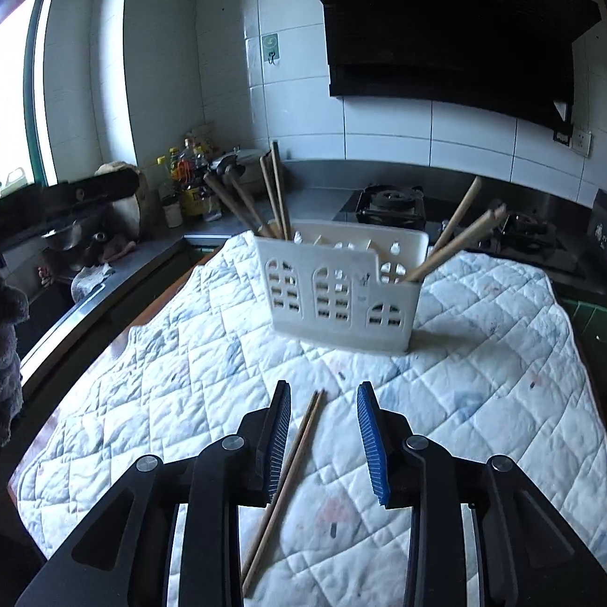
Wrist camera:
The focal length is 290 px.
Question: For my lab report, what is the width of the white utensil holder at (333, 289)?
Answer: around 18.3 cm

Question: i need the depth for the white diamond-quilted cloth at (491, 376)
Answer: around 31.1 cm

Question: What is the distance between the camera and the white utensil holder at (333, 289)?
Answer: around 31.4 cm

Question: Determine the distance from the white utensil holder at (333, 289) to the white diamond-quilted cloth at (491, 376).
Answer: around 22.6 cm

